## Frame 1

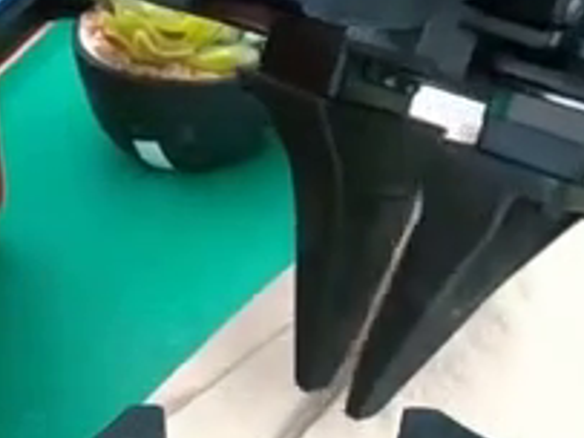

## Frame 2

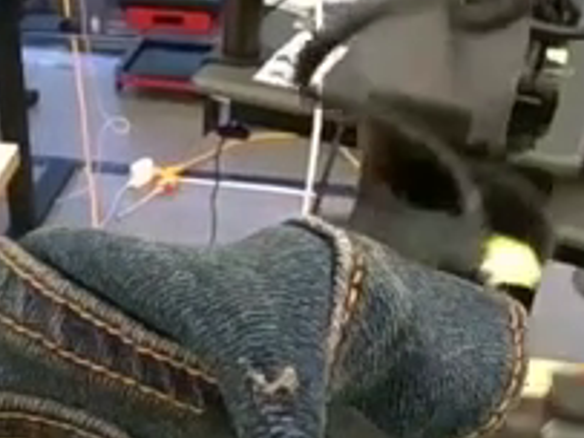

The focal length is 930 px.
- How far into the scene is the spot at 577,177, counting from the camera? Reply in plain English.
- I'd estimate 1158 mm.
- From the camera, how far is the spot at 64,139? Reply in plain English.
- Depth: 2939 mm.
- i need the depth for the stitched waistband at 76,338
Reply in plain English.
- It's roughly 114 mm from the lens.
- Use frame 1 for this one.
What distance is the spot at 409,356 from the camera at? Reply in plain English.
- Its depth is about 262 mm.
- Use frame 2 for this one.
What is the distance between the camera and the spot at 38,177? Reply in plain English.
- Roughly 2745 mm from the viewpoint.
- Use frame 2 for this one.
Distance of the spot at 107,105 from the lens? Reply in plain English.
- Its depth is about 3157 mm.
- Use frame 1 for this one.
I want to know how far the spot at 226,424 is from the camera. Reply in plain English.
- It's 305 mm away.
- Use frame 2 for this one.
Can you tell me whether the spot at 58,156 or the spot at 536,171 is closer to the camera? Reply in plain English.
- The spot at 536,171 is nearer.
